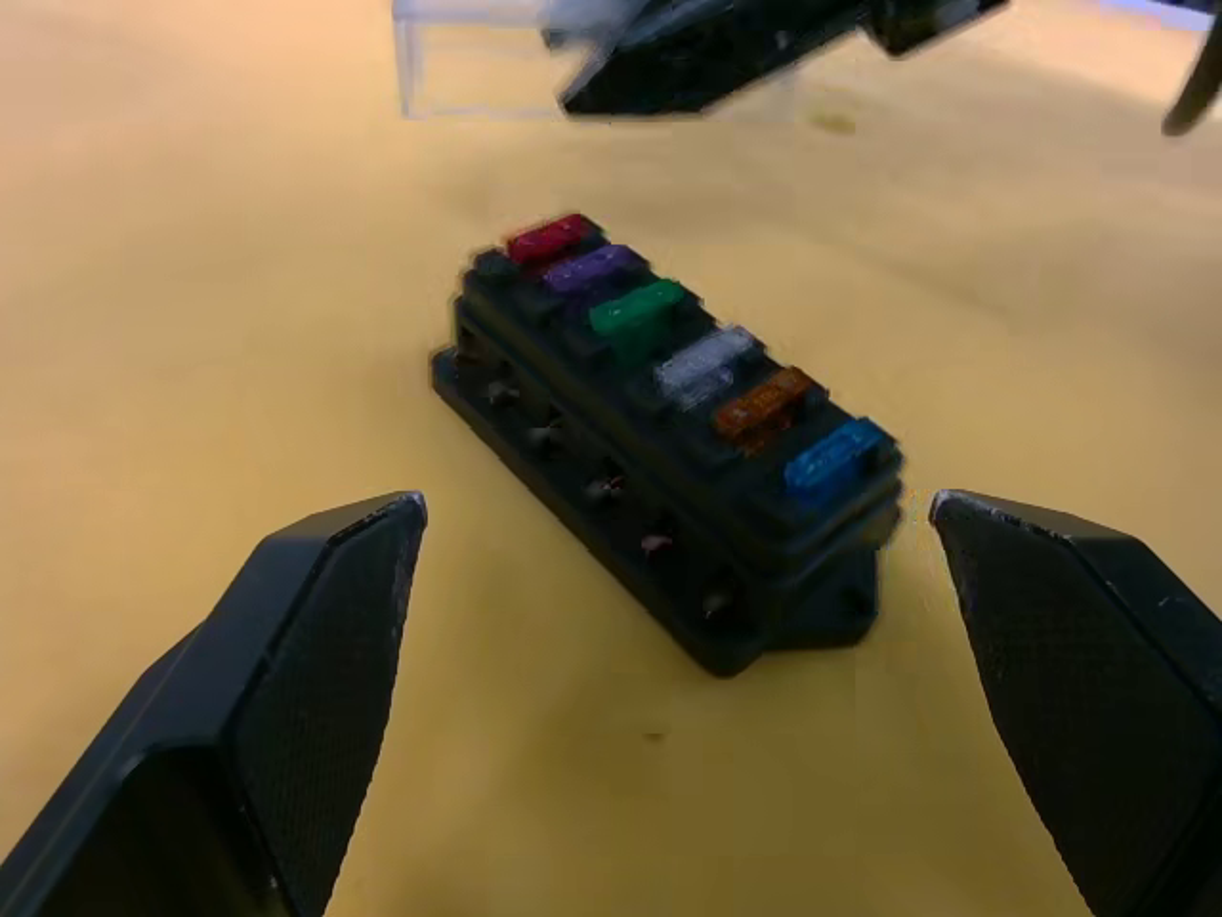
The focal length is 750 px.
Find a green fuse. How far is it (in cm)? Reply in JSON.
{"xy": [634, 319], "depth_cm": 14.2}
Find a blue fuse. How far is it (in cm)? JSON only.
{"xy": [833, 463], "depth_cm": 12.4}
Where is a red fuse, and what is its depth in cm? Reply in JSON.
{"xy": [537, 247], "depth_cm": 15.6}
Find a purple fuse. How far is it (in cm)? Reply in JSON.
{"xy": [579, 276], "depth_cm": 15.1}
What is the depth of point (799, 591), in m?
0.124
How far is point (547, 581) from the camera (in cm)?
14.2
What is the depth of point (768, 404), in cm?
13.0
